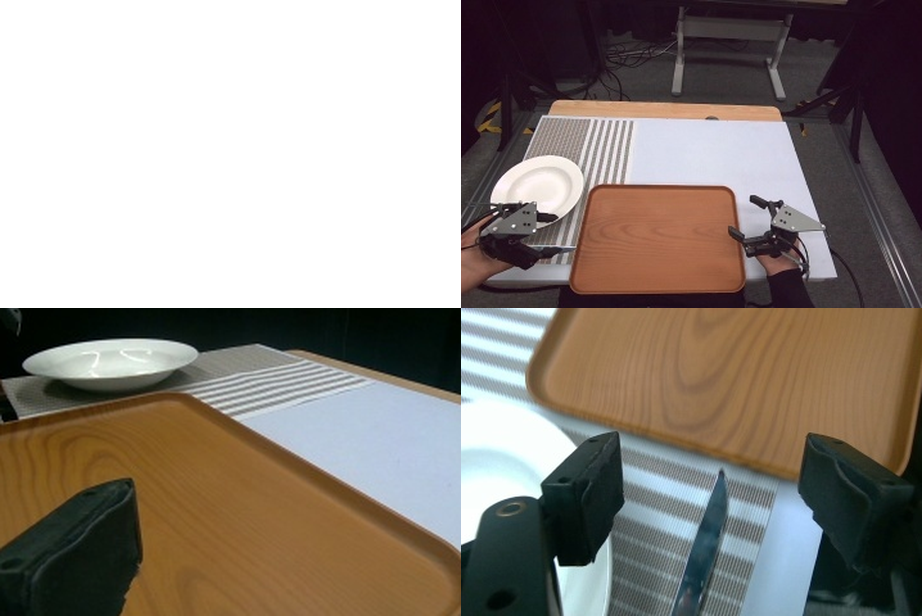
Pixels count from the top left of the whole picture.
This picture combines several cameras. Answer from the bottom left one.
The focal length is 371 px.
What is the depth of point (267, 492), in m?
0.272
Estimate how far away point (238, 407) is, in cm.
42.4
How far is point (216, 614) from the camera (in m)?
0.180
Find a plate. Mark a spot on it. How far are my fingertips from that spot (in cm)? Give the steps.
Where the fingertips would meet: pixel (314, 494), depth ≈ 11.2 cm
Plate: pixel (108, 359), depth ≈ 53.8 cm
Ahead = object depth - fingertip depth = 53.8 - 11.2 = 42.6 cm
Right of the fingertips ≈ -26.7 cm
Down from the fingertips ≈ -16.5 cm
Straight-line distance = sqrt(ahead^2 + right^2 + down^2) = sqrt(42.6^2 + (-26.7)^2 + (-16.5)^2) = 52.9 cm
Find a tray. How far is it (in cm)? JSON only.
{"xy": [181, 492], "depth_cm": 26.8}
